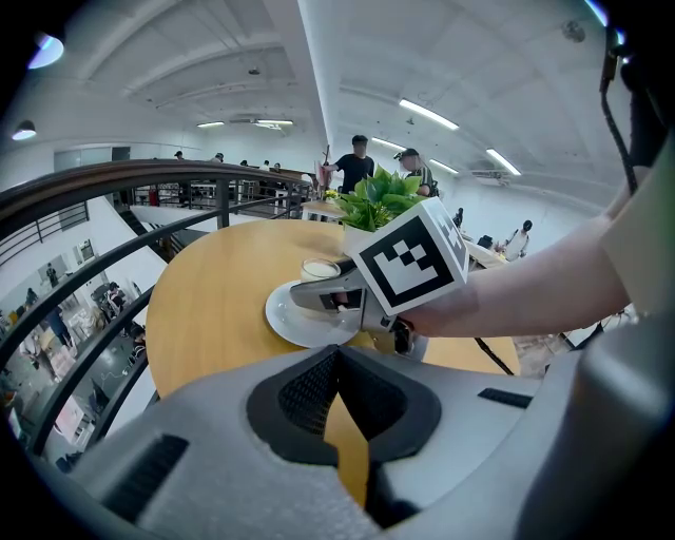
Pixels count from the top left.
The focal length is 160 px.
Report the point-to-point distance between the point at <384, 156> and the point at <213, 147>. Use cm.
600.2 cm
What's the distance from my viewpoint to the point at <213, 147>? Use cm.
389.8 cm
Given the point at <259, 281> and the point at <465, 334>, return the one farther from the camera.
The point at <259, 281>
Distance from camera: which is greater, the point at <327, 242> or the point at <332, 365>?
The point at <327, 242>
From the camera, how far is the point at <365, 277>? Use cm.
12.3 cm
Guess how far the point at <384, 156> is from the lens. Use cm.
471.0 cm
